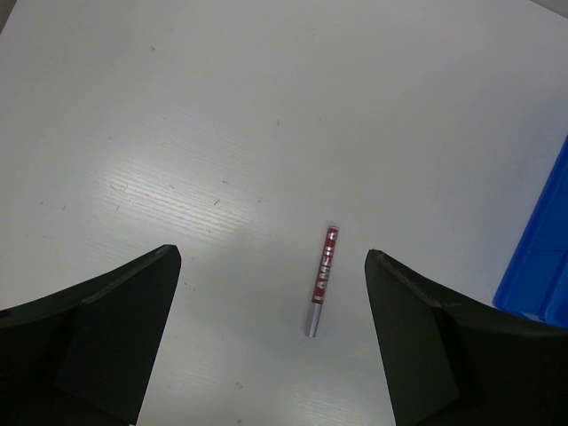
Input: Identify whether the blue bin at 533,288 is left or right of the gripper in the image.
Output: Right
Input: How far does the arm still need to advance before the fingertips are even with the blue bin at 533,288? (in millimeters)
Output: 111 millimeters
